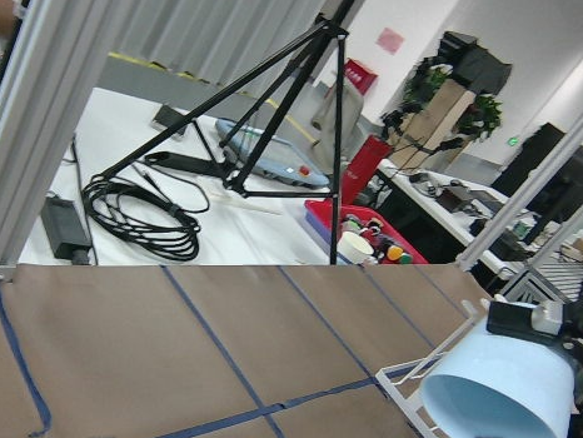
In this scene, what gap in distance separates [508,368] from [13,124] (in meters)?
0.414

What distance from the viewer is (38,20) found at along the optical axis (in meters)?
0.425

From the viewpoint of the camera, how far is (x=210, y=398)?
2.012 feet

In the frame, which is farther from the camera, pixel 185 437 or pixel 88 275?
pixel 88 275

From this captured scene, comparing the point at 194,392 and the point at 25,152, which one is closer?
the point at 25,152

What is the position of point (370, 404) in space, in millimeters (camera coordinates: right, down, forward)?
(106, 250, 778)

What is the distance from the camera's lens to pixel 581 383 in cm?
39.2

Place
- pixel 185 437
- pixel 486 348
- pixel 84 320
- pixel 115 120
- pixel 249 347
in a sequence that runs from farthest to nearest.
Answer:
pixel 115 120
pixel 249 347
pixel 84 320
pixel 185 437
pixel 486 348

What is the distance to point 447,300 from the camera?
125.7cm

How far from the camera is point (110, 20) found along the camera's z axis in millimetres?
458

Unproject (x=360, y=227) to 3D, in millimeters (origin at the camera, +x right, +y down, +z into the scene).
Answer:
(174, 21, 1473)

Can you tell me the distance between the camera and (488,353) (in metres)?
0.407

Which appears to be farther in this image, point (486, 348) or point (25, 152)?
point (25, 152)

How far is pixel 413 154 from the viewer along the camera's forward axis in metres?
2.306

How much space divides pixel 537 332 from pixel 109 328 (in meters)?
0.422

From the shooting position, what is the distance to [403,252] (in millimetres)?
1466

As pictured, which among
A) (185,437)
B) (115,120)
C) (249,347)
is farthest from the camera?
(115,120)

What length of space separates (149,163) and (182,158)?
2.78 inches

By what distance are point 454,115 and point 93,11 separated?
2.004 meters

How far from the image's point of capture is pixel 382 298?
1073mm

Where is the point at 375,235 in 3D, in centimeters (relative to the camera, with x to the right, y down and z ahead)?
(21.7, 4.4, 151.2)

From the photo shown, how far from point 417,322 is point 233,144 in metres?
0.638

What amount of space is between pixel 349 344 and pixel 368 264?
1.284ft
